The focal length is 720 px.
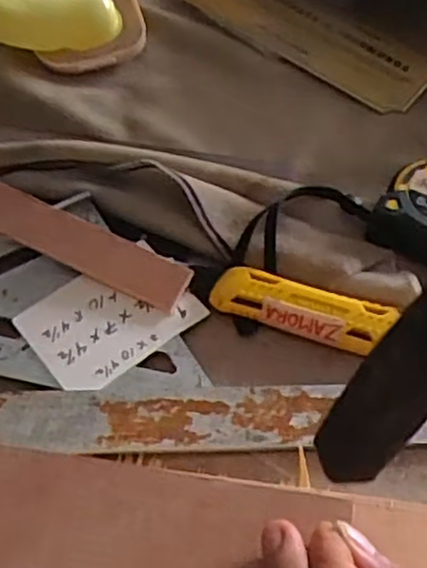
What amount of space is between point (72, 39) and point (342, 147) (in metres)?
0.22

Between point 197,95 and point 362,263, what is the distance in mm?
202

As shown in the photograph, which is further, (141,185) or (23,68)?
(23,68)

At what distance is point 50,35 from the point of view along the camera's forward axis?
552 mm

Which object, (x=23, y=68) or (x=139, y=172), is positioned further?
(x=23, y=68)

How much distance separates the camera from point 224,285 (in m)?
0.43

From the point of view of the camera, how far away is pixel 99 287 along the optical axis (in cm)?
43.9

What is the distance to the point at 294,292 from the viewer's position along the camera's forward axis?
0.43 meters

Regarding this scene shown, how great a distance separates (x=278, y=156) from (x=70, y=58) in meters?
0.18

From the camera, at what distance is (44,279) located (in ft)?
1.46

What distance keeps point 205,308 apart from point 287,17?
0.970ft

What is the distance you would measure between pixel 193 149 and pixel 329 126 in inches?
4.02

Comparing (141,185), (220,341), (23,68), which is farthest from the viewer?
(23,68)

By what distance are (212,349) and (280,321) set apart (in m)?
0.04

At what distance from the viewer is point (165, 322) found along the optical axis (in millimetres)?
430

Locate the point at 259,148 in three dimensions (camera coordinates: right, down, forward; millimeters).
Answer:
(34, -97, 524)

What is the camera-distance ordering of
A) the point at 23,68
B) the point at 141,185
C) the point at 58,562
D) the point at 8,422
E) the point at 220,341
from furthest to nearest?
the point at 23,68
the point at 141,185
the point at 220,341
the point at 8,422
the point at 58,562

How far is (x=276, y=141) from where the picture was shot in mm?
529

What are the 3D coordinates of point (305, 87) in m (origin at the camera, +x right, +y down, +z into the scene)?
(0.072, -0.152, 0.566)

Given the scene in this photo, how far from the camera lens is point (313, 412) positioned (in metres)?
0.39

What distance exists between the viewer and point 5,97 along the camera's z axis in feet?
1.77

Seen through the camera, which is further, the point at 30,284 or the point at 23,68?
the point at 23,68

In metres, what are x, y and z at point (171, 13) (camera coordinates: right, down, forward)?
(-0.034, -0.221, 0.608)
